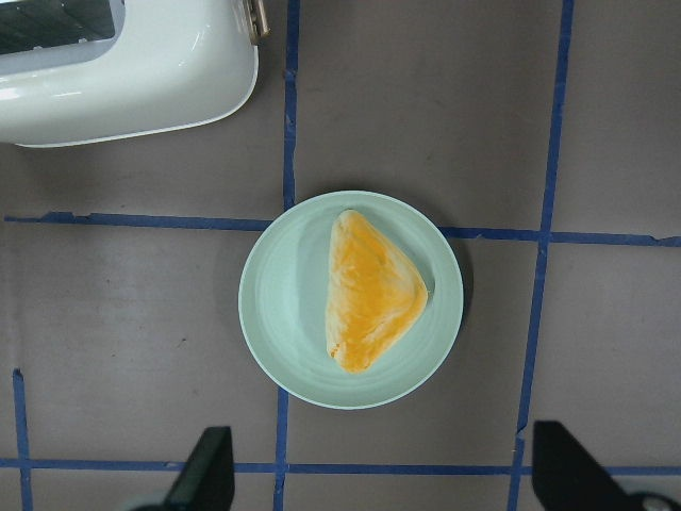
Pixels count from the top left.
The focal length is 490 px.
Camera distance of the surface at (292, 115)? About 433 mm.
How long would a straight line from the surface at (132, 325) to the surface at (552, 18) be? About 468 mm.
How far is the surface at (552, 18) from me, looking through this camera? About 430 mm.
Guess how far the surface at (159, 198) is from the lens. About 438 mm.
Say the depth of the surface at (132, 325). About 455 mm.
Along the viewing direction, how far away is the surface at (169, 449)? About 476 mm.
